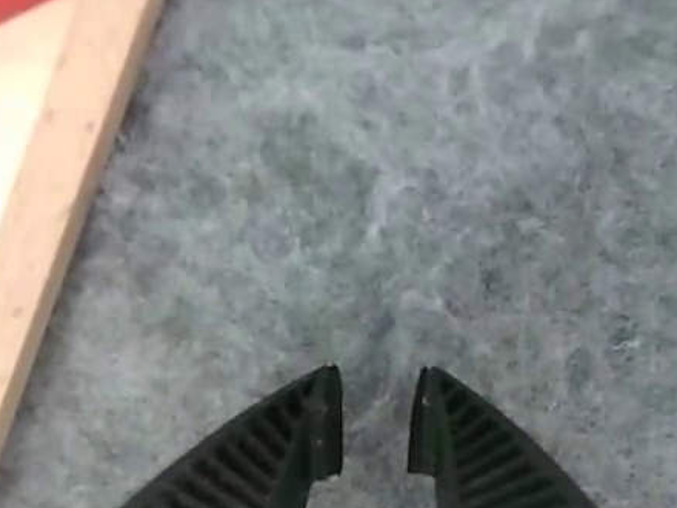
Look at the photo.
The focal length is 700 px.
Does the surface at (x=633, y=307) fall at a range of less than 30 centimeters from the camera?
yes
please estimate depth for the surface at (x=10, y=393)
11.3 centimeters
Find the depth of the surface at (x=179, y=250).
12.2 centimeters
